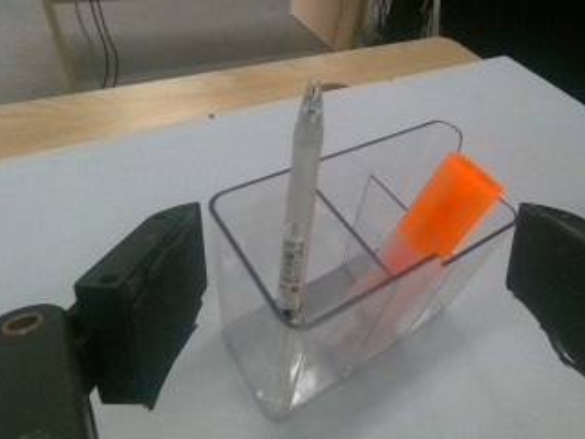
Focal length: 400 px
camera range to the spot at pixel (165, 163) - 30.2 cm
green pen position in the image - no green pen visible
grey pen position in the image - (300, 220)
